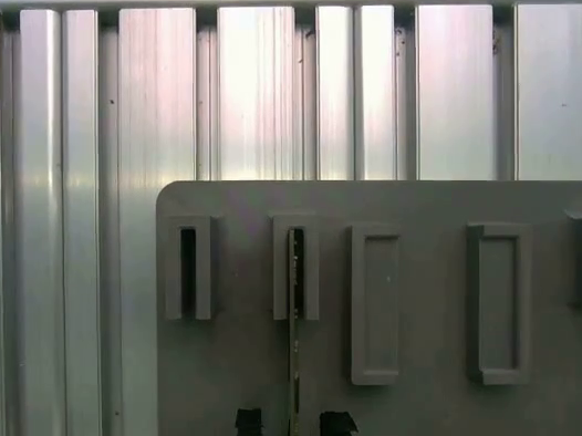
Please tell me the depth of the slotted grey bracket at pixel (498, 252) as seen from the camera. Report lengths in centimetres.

16.0cm

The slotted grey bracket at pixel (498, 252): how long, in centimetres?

5.8cm

